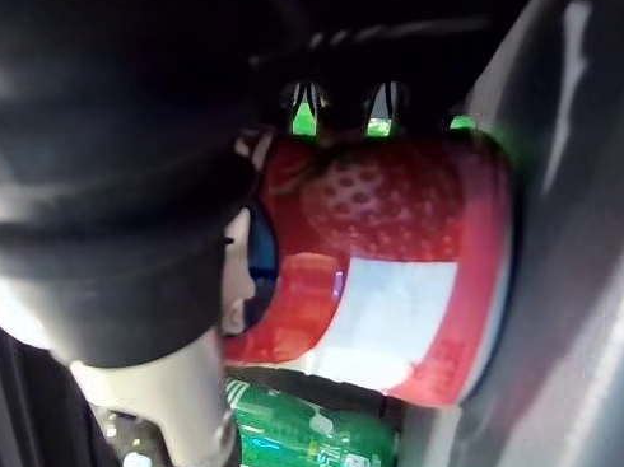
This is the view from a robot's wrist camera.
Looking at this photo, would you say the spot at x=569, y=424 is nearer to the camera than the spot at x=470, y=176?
Yep
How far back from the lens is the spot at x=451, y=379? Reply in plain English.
I'd estimate 88 millimeters.
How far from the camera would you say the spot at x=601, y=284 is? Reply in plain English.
Around 53 millimeters.
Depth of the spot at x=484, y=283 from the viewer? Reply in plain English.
Around 85 millimeters.
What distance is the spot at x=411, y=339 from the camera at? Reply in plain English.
Maybe 86 millimeters.
